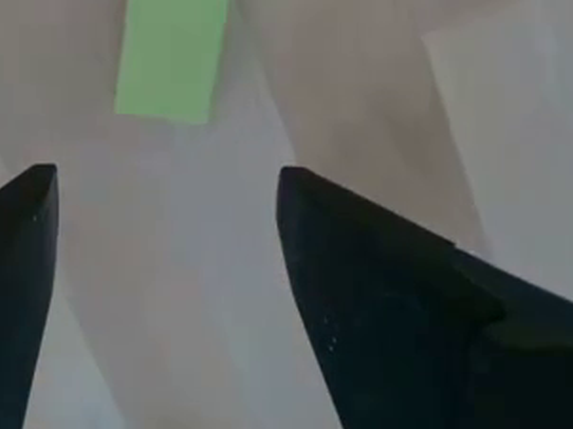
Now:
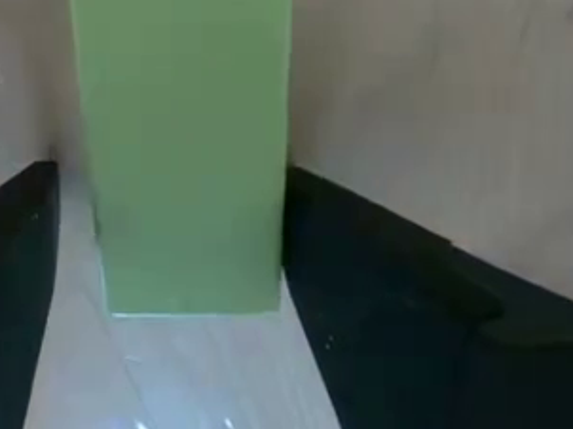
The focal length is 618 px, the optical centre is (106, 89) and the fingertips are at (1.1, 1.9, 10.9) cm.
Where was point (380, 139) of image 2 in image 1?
[288, 32]
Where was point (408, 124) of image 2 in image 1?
[302, 22]
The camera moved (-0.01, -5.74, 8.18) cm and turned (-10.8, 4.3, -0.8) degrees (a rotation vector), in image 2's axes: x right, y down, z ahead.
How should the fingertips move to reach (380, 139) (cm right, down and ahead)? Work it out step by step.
Match in image 1: (288, 32)
Lens distortion: small
Without the rotation = (288, 32) rotated by (10.8, -4.3, 0.8) degrees = (246, -84)
Shift in y = -84 − 139 = -223 px
Pixels from centre = -84 − 89 = -173 px
Depth = (focal length × move down − pixels from centre × move ahead) ÷ shift = (618 × (-5.74) − (-173) × 8.18) ÷ (-223) = (-3547.32 − (-1415.14)) ÷ (-223) = -2132.18 ÷ (-223) = 9.6 cm
Right of the camera = (x − centre x) × depth ÷ focal length = (380 − 106) × 9.6 ÷ 618 = 4.3 cm
Down from the camera = (y − centre y) × depth ÷ focal length = (139 − 89) × 9.6 ÷ 618 = 0.8 cm
From the fingertips = (right, down, depth) − fingertips = (4.3, 0.8, 9.6) − (1.1, 1.9, 10.9) = (3.2, -1.1, -1.3) cm
Between the fingers? maybe
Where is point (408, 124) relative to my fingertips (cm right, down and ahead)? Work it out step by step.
Match in image 1: (302, 22)
Lens distortion: small
Without the rotation = (302, 22) rotated by (10.8, -4.3, 0.8) degrees = (260, -95)
Shift in y = -95 − 124 = -219 px
Pixels from centre = -95 − 89 = -184 px
Depth = (focal length × move down − pixels from centre × move ahead) ÷ shift = (618 × (-5.74) − (-184) × 8.18) ÷ (-219) = (-3547.32 − (-1505.12)) ÷ (-219) = -2042.2 ÷ (-219) = 9.3 cm
Right of the camera = (x − centre x) × depth ÷ focal length = (408 − 106) × 9.3 ÷ 618 = 4.5 cm
Down from the camera = (y − centre y) × depth ÷ focal length = (124 − 89) × 9.3 ÷ 618 = 0.5 cm
From the fingertips = (right, down, depth) − fingertips = (4.5, 0.5, 9.3) − (1.1, 1.9, 10.9) = (3.4, -1.4, -1.6) cm
Between the fingers? maybe
